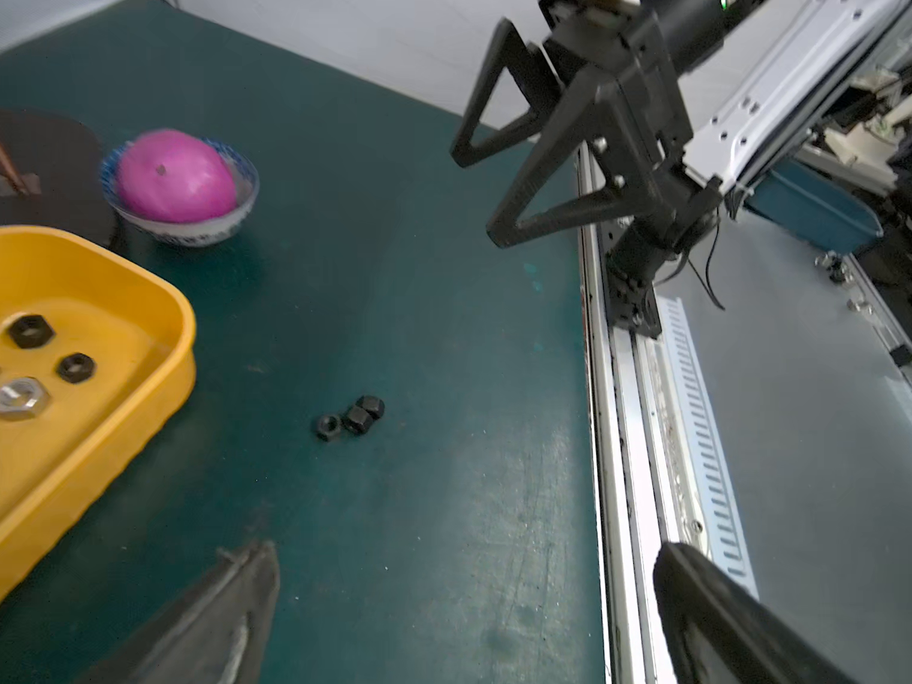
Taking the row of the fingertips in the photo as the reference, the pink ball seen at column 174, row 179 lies above it.
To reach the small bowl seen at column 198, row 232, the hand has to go left.
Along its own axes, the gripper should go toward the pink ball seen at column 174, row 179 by 22.4 cm left and 5.0 cm up.
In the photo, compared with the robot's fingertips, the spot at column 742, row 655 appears lower.
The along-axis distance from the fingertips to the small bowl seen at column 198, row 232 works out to 27.2 cm.
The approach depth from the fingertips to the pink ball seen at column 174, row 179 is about 26.6 cm.
